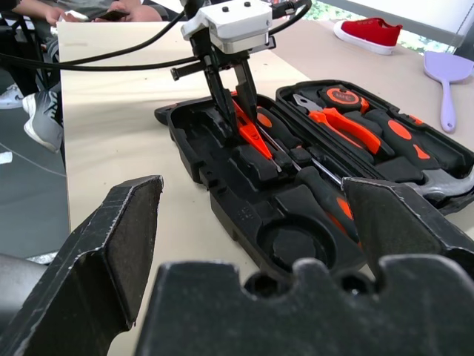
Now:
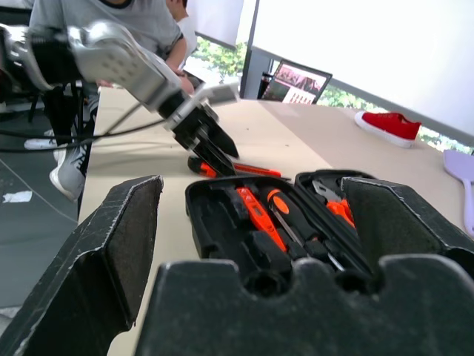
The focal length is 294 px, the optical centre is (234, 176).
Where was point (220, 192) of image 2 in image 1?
[202, 114]
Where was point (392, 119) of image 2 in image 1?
[372, 24]
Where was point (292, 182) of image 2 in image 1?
[273, 98]
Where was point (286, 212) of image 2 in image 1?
[270, 126]
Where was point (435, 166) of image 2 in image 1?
[415, 70]
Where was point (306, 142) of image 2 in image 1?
[285, 58]
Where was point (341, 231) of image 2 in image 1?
[323, 136]
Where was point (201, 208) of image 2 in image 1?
[185, 131]
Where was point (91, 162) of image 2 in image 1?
[64, 100]
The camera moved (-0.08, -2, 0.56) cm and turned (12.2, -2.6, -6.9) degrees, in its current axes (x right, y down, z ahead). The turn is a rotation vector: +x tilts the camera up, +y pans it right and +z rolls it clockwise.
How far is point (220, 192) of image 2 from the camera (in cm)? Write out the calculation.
Match in image 1: (202, 114)
Lens distortion: small
Without the rotation = (202, 114) rotated by (-12.2, 2.6, 6.9) degrees = (220, 175)
Parallax in y = 175 - 192 = -17 px
Pixels from centre = 175 - 176 = -1 px
Depth = (focal length × move down - pixels from centre × move ahead) / parallax = (294 × (-2) - (-1) × 0.56) / (-17) = (-588 - (-0.56)) / (-17) = -587.44 / (-17) = 34.6 cm
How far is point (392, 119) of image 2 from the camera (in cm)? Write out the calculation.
Match in image 1: (372, 24)
Lens distortion: small
Without the rotation = (372, 24) rotated by (-12.2, 2.6, 6.9) degrees = (390, 111)
Parallax in y = 111 - 119 = -8 px, too small to triangulate
Depth ≈ 68.3 cm
